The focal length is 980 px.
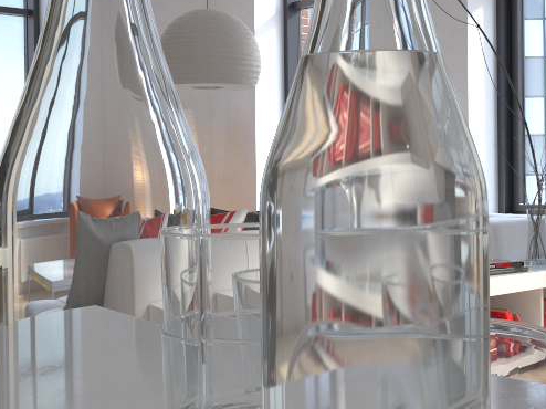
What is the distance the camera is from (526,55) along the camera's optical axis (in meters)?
6.98

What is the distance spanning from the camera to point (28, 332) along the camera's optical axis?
272mm

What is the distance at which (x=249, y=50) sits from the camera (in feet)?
17.3

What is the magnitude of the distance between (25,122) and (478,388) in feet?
0.48

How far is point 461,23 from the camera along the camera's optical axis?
683 cm

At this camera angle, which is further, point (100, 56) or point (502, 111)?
point (502, 111)

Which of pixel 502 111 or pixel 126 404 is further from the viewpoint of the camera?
pixel 502 111

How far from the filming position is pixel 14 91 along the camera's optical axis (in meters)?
9.01

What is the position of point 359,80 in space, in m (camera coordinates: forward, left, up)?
(0.26, -0.02, 0.03)

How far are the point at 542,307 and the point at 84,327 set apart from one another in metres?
4.71

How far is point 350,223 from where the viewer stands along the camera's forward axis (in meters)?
0.25

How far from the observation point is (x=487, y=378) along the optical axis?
268 millimetres

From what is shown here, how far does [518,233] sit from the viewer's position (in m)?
5.16

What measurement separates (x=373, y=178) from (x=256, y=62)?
5.15 meters

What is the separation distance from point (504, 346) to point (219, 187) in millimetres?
8049

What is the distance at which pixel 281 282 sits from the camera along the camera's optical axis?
26cm

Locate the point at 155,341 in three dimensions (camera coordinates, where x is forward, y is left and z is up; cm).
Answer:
(27, 3, -4)

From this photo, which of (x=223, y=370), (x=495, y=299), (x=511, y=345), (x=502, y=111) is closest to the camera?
(x=223, y=370)

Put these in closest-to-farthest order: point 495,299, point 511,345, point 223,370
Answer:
point 223,370 → point 511,345 → point 495,299

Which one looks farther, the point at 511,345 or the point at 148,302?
the point at 511,345

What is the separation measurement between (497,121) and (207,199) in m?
6.97

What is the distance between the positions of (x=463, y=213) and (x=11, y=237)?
124 millimetres

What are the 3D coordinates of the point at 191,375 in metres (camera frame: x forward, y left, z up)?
(0.28, 0.02, -0.05)
